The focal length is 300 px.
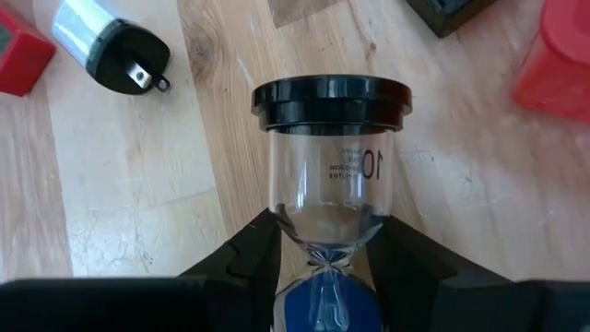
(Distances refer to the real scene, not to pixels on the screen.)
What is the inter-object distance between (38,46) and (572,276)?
0.250 metres

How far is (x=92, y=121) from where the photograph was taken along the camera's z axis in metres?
0.152

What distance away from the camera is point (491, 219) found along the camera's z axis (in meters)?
0.102

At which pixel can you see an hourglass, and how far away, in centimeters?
(332, 175), 8.0 centimeters

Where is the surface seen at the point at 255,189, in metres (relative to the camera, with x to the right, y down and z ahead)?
(-0.017, 0.009, 0.126)

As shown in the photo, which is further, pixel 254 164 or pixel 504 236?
pixel 254 164

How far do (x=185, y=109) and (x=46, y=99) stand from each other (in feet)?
0.291

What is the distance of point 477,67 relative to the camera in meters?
0.107

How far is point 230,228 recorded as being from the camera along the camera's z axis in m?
0.127

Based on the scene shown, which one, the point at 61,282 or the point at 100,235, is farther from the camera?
the point at 100,235

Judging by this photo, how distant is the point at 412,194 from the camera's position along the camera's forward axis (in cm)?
10.9

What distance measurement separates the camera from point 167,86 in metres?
0.130

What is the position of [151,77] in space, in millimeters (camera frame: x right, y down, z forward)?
(-62, -39, 129)

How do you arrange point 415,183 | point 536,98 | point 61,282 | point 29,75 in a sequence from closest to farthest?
point 61,282 < point 536,98 < point 415,183 < point 29,75

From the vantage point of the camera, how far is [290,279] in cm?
11.8

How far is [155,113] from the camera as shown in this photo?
142 millimetres

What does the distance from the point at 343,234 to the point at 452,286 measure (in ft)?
0.100

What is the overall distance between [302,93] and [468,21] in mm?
78
